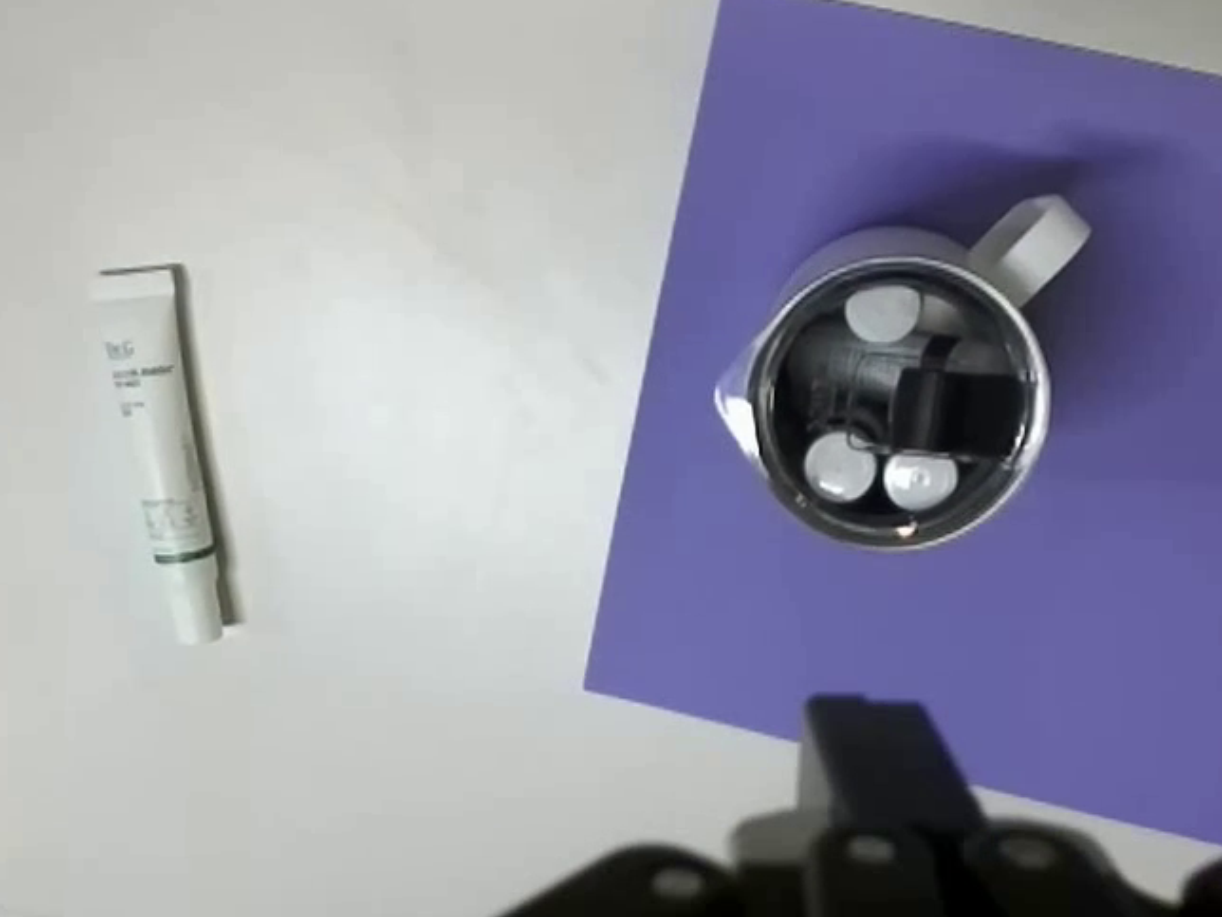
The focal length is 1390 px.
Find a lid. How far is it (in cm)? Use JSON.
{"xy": [902, 401], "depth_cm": 39.9}
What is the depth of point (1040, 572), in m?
0.507
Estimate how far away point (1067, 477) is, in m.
0.493
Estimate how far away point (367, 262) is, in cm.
50.4
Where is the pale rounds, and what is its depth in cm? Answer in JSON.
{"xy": [881, 312], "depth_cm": 39.4}
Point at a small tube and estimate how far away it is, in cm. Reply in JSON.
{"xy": [162, 441], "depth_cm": 52.6}
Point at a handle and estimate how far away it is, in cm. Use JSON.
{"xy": [1035, 247], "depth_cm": 38.9}
